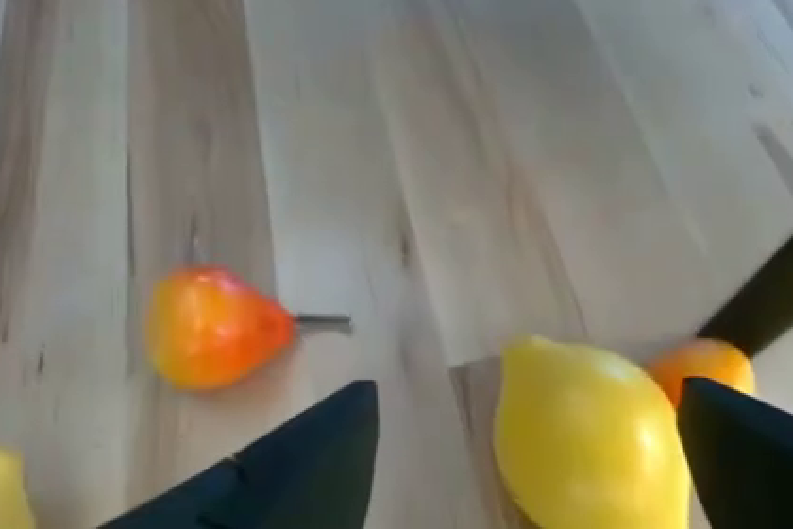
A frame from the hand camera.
Input: Someone meant to say 'the left one' of the orange-red fruit seen at (216,325) and the yellow lemon, as the camera sees them, but said 'the right one' by mistake. Which did they intend, the orange-red fruit seen at (216,325) or the yellow lemon?
Output: the orange-red fruit
Input: Imagine arms parked at each side of the frame. Which arm, left or right, would need to stretch more to reach the orange-red fruit seen at (216,325)?
Output: right
Input: If you had to point to where the yellow lemon isn't, would you point left or right of centre?
Output: left
